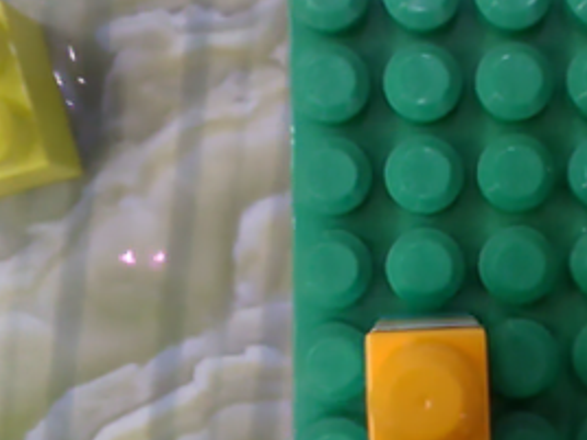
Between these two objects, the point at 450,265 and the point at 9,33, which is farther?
the point at 9,33

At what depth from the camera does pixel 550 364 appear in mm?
186

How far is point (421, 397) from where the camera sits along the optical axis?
15.6 cm

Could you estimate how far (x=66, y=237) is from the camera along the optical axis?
1.338ft

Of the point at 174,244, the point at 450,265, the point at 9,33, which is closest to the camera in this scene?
the point at 450,265

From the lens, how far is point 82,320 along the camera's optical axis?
0.41 meters

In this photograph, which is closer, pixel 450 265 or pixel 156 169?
pixel 450 265

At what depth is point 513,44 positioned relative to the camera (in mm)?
194

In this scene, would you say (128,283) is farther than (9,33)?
Yes

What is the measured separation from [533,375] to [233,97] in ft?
0.79

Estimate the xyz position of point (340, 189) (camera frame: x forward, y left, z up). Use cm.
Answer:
(19.2, -0.9, 0.6)

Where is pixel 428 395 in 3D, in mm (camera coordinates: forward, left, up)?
(156, -21, -28)

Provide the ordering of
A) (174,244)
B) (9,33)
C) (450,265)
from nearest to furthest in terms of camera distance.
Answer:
(450,265) < (9,33) < (174,244)

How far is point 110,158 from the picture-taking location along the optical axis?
407 millimetres

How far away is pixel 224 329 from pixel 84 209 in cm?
7.2

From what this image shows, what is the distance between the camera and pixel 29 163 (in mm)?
369

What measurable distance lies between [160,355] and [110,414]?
30 millimetres

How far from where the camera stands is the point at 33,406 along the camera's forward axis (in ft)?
1.34

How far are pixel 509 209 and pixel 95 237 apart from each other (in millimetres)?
248

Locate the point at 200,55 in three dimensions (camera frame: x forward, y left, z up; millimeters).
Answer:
(405, 36, 65)

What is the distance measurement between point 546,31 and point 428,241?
52 mm

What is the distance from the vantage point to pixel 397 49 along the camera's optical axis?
0.20 meters

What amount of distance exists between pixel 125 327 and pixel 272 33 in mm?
130
